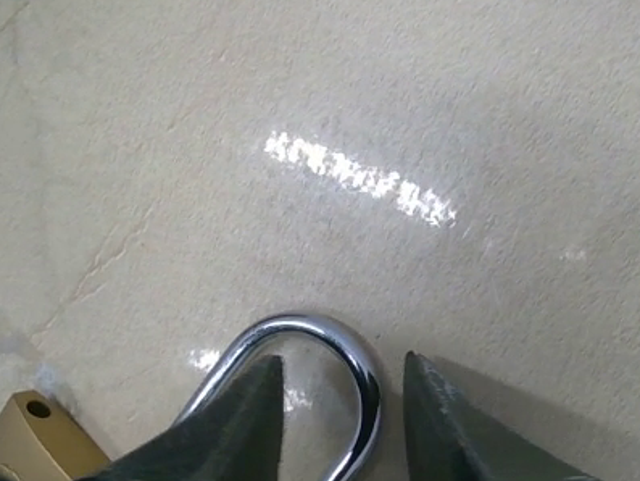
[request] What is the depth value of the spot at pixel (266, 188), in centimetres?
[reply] Estimated at 17.2 centimetres.
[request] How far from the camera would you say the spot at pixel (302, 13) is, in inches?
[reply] Roughly 6.7 inches from the viewpoint.
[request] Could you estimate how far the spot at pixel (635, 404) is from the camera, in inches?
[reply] Around 5.1 inches.
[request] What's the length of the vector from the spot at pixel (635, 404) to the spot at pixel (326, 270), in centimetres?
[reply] 7.9 centimetres
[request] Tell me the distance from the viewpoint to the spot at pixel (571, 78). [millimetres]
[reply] 141 millimetres, roughly.
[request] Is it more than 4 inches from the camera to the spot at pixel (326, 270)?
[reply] Yes
